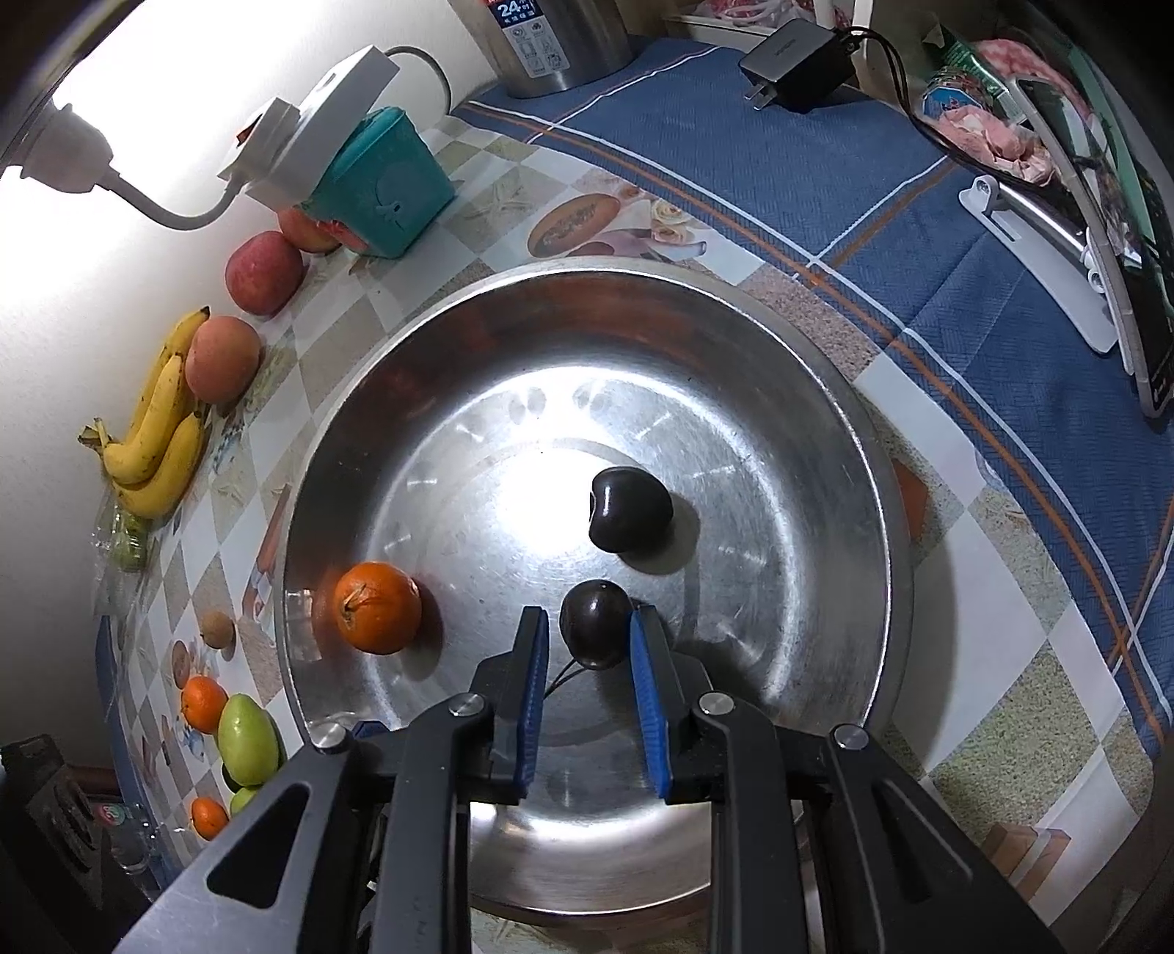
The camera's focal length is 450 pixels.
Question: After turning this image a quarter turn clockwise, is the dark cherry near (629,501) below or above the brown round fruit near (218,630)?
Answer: Below

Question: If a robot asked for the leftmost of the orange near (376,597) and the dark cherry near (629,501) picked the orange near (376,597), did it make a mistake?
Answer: No

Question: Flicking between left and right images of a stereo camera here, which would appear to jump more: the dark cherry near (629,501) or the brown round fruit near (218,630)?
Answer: The dark cherry

